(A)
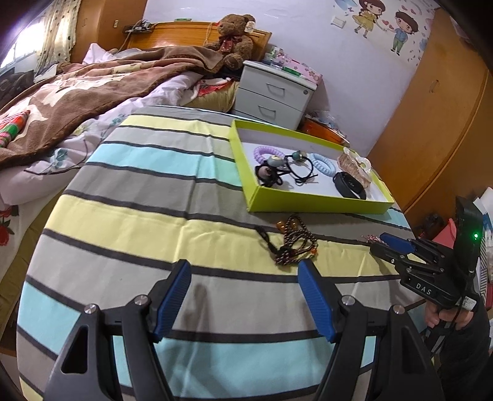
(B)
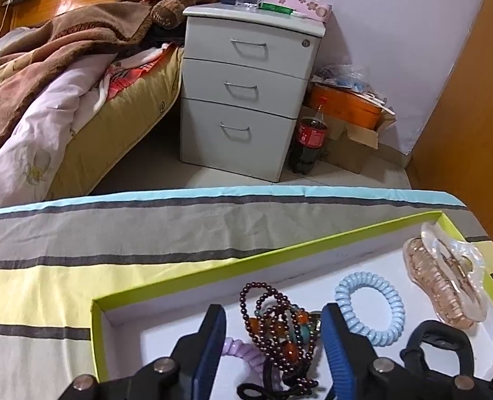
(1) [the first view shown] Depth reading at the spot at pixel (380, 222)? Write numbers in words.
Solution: twenty-six centimetres
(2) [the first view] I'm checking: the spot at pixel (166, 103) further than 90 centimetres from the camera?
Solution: no
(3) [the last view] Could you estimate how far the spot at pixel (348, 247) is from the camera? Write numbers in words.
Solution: eighteen centimetres
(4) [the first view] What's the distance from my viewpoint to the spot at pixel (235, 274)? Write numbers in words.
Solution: fifteen centimetres
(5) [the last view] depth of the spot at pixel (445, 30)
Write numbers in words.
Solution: eighty-three centimetres
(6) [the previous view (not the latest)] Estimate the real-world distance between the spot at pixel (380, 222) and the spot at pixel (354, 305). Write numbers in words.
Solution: twenty-seven centimetres
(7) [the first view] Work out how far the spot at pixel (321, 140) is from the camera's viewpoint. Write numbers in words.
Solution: thirty-two centimetres
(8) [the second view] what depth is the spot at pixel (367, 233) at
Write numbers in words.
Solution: eighteen centimetres
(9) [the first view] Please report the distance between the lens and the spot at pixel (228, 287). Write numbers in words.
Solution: fourteen centimetres
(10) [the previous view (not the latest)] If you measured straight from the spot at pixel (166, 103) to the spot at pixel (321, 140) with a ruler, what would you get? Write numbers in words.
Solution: forty-seven centimetres
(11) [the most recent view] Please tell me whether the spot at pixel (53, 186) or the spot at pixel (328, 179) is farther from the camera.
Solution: the spot at pixel (328, 179)
